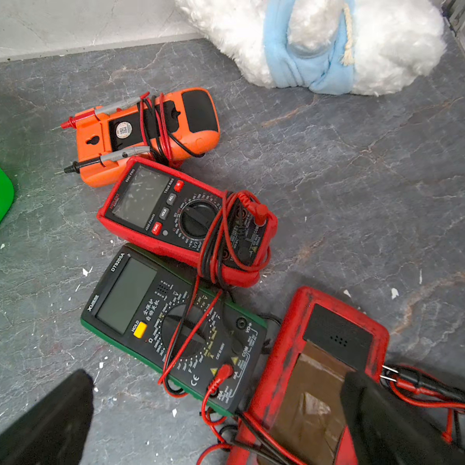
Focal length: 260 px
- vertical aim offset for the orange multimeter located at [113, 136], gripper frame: 4.6 centimeters up
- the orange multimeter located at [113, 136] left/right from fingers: 13.0 centimeters left
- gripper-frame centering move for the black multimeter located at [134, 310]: 8.5 centimeters left; 8.3 centimeters down
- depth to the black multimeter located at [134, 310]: 24.6 centimeters
